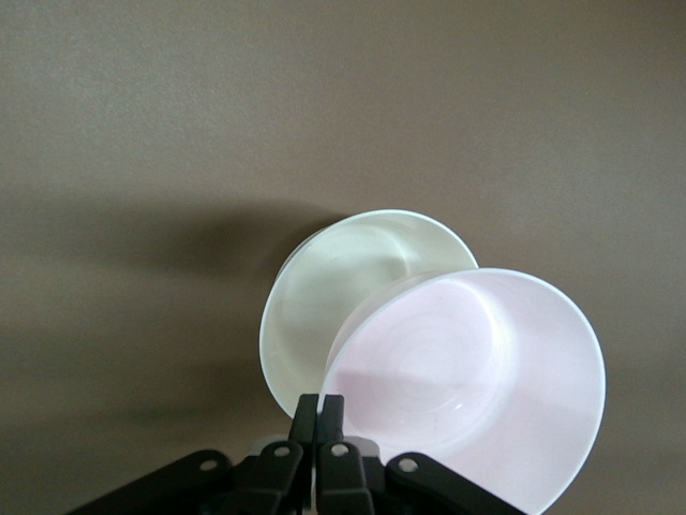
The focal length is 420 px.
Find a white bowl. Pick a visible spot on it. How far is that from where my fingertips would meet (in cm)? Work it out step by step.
Where the fingertips would meet: at (320, 419), depth ≈ 16.4 cm
White bowl: at (351, 260), depth ≈ 23.8 cm
Ahead = object depth - fingertip depth = 23.8 - 16.4 = 7.4 cm
Right of the fingertips ≈ 1.3 cm
Down from the fingertips ≈ -6.3 cm
Distance = √(ahead² + right² + down²) = √(7.4² + 1.3² + (-6.3)²) = 9.8 cm
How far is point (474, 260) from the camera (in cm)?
25.4
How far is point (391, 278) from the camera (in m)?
0.249
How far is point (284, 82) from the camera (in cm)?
20.3
